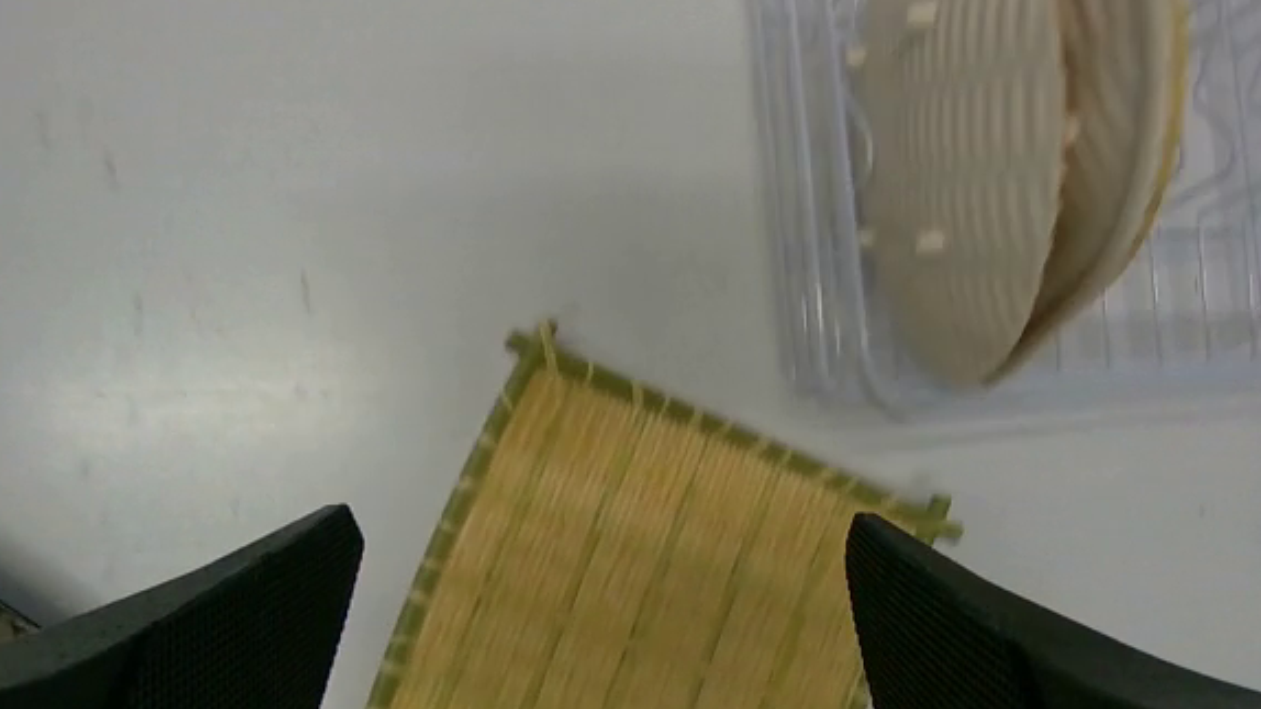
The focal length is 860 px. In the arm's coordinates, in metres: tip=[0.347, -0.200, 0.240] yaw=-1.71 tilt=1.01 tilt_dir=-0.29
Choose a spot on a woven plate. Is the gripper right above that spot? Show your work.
Woven plate: pixel (618, 688)
Going straight down, the gripper lands at: (493, 518)
Error right in the picture: about 0.057 m
Error up in the picture: about -0.072 m
Picture right, in the arm's axes = (cos(yaw), sin(yaw)) = (cos(-1.71), sin(-1.71)) = (-0.139, -0.990)
Picture up, in the arm's axes = (-sin(yaw), cos(yaw)) = (0.990, -0.139)
Move = error right * picture right + error up * picture up = 0.057 * (-0.139, -0.990) + (-0.072) * (0.990, -0.139) = (-0.079, -0.046) m
Target = tip + move = (0.347, -0.200) + (-0.079, -0.046) = (0.268, -0.246) m
Length of the move = sqrt((-0.079)^2 + (-0.046)^2) = 0.091 m
Lined up (within 0.02 m)? 0.091 >= 0.02, so no
